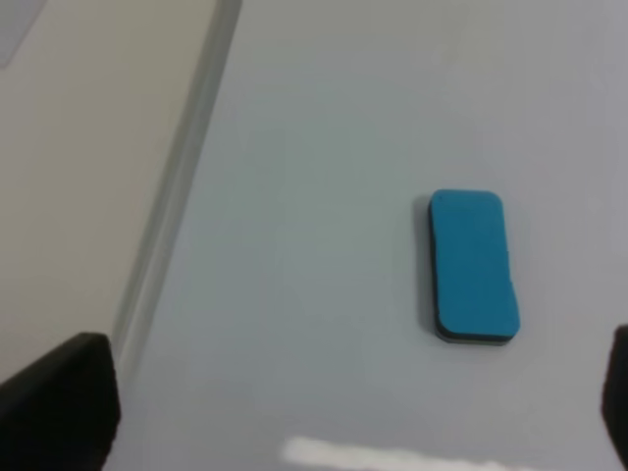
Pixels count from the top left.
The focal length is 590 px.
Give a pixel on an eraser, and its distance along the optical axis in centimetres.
column 473, row 266, 37.2 cm

